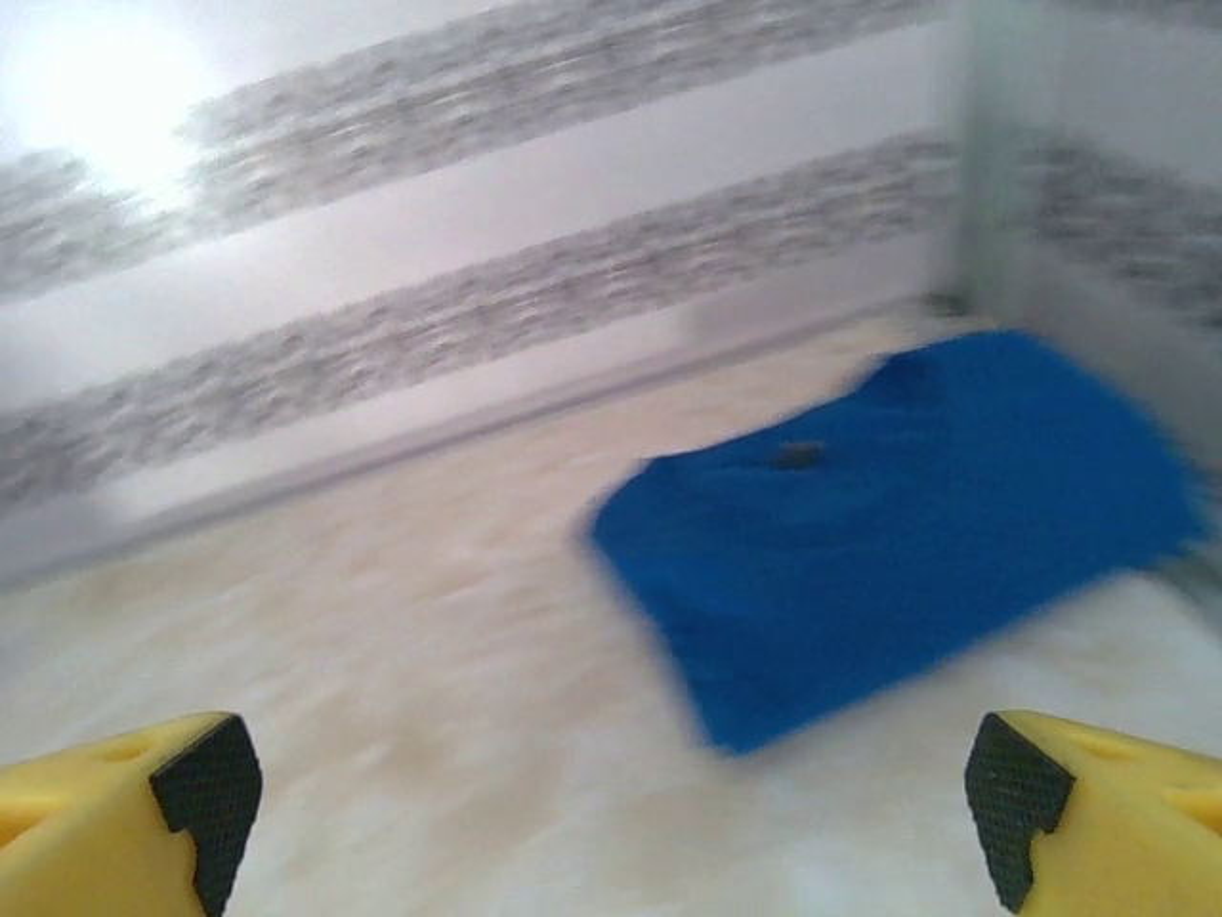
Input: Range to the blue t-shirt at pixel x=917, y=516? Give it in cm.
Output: 33.4 centimeters or so.
